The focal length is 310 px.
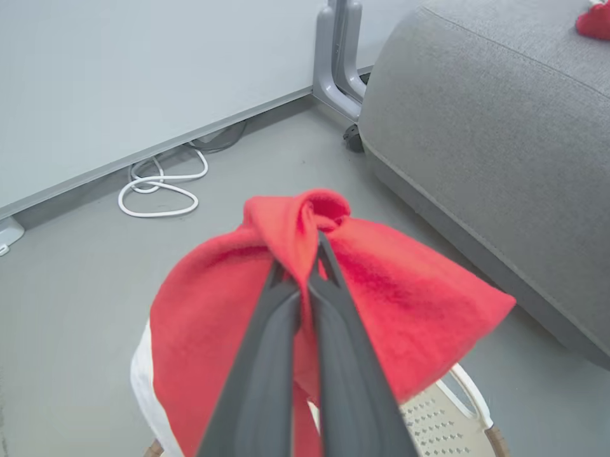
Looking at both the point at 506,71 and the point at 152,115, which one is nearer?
the point at 506,71

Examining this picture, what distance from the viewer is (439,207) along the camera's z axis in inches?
18.19

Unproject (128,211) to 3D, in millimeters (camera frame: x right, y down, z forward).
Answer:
(-328, -31, 578)

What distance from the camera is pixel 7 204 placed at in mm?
486

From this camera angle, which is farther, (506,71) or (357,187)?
(357,187)

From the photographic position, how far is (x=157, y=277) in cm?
50.9

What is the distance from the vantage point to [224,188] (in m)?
0.625

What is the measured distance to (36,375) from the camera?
16.54 inches

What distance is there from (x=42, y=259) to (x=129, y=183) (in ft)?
0.651

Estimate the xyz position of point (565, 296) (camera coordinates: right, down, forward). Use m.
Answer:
(0.310, 0.082, 0.351)

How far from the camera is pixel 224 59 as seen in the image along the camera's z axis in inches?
21.39

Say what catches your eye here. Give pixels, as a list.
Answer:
- garment (415, 298)

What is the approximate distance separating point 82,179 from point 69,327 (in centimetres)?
24.8

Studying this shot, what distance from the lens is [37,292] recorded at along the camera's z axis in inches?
19.17

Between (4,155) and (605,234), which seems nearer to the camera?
(605,234)

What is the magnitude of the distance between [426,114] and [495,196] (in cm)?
14.0

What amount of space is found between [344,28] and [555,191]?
21.78 inches

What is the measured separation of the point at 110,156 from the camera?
54.0 centimetres
